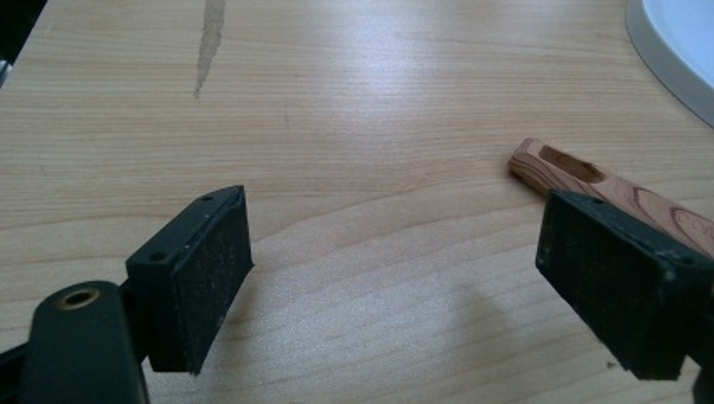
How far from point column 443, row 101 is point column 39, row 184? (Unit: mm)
About 152mm.

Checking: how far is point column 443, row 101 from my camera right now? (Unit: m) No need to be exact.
0.16m.

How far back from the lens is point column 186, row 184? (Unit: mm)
The depth is 124mm.

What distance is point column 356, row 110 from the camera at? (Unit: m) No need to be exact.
Maybe 0.15m.

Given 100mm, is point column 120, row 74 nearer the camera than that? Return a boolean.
False

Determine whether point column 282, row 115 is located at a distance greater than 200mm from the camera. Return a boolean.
False

